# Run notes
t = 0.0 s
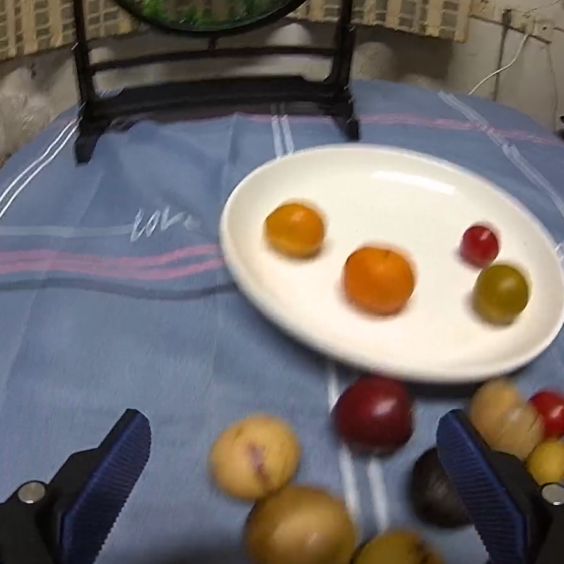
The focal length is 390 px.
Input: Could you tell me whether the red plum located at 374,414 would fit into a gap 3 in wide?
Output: yes
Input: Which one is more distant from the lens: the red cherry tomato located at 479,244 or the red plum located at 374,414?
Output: the red cherry tomato
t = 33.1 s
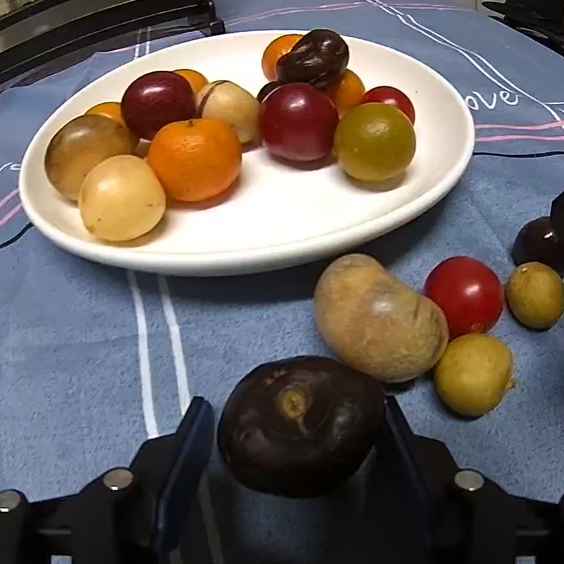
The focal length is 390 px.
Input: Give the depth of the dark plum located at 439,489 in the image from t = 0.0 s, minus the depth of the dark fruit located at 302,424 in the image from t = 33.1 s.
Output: 1.8 in
